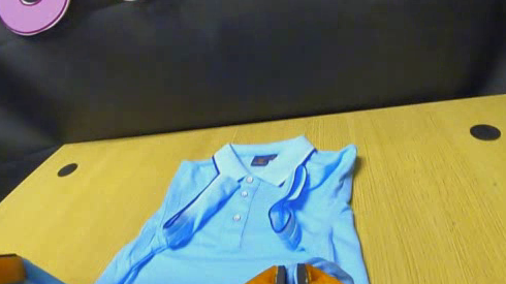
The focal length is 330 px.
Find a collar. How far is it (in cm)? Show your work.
Position in the image: (294, 149)
Edges: (217, 169), (306, 159)
Apparent size = √((306 − 217)² + (169 − 159)²) = 90 px
Physical size ≈ 14.8 cm
Depth = focal length × physical size ÷ apparent size = 330 × 14.8 ÷ 90 = 54.3 cm
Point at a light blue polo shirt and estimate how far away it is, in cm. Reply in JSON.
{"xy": [253, 214], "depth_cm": 42.4}
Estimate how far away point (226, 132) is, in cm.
66.6
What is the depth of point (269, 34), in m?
0.577
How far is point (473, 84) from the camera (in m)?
0.622
